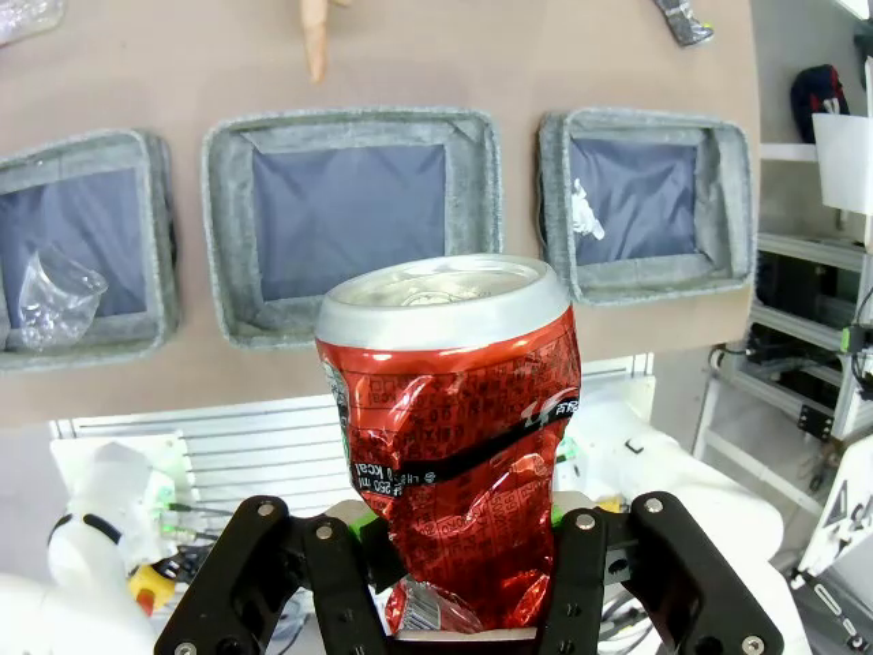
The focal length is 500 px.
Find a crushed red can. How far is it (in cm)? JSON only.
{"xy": [450, 425], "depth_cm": 10.3}
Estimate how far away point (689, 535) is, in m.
0.097
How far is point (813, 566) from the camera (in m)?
1.303
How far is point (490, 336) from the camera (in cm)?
9.9
